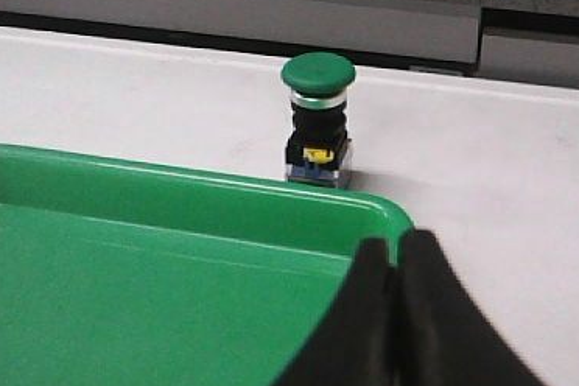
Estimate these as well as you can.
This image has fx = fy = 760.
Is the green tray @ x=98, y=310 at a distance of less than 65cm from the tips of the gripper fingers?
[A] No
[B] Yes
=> [B] Yes
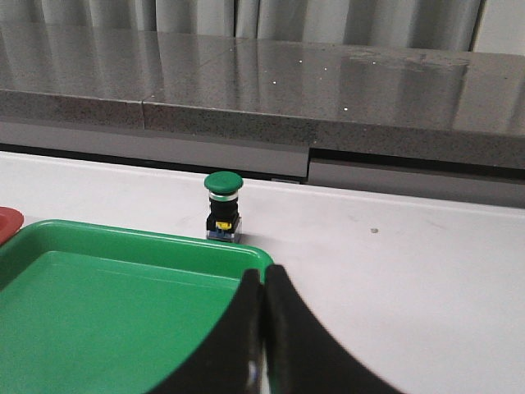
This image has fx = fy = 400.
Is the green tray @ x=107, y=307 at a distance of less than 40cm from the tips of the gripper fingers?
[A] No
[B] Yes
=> [B] Yes
